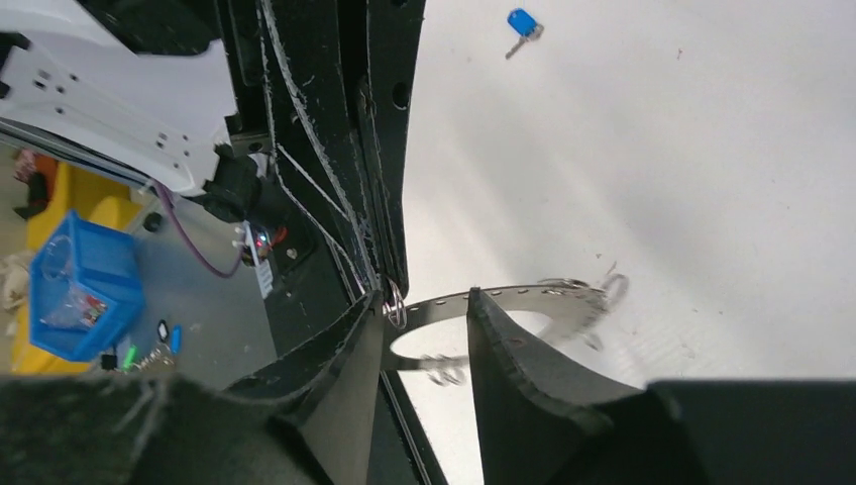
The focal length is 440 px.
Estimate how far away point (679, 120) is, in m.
0.38
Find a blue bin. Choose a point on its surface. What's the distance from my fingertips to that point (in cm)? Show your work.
Where the fingertips would meet: pixel (424, 298), depth ≈ 14.9 cm
Blue bin: pixel (93, 265), depth ≈ 76.3 cm
Forward = object depth − fingertip depth = 76.3 − 14.9 = 61.4 cm
Right of the fingertips ≈ -59.2 cm
Down from the fingertips ≈ 1.5 cm
Straight-line distance = √(forward² + right² + down²) = √(61.4² + (-59.2)² + 1.5²) = 85.3 cm
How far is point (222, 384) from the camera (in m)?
0.61
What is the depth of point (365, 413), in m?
0.11
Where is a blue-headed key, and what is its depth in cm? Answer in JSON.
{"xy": [524, 24], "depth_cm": 50.1}
